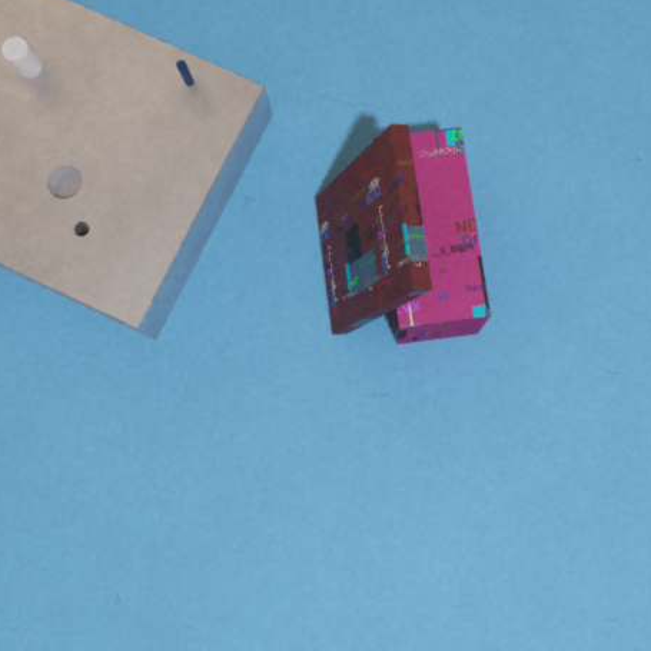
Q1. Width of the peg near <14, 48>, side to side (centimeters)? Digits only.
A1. 1.1

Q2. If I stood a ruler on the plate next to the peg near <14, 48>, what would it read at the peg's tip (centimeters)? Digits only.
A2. 1.7

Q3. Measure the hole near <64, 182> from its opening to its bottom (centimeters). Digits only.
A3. 1.0

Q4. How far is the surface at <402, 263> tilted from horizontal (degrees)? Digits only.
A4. 65

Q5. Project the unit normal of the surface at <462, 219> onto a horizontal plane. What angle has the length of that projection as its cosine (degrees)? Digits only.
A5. 90

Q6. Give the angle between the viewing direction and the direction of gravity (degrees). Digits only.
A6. 10

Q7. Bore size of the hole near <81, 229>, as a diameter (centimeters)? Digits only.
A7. 0.7

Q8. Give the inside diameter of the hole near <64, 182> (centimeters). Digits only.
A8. 1.6

